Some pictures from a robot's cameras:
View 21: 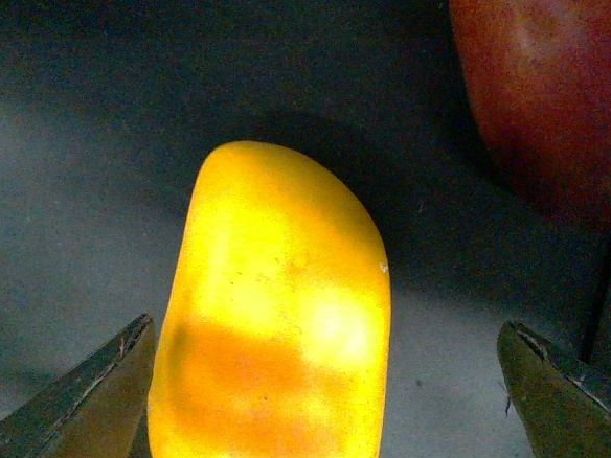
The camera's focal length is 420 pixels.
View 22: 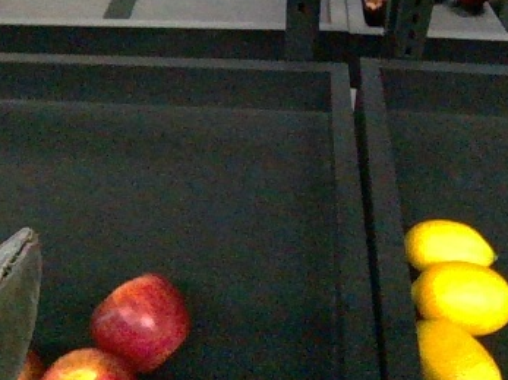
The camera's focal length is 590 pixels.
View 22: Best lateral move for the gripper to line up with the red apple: left.
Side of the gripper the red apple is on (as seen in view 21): right
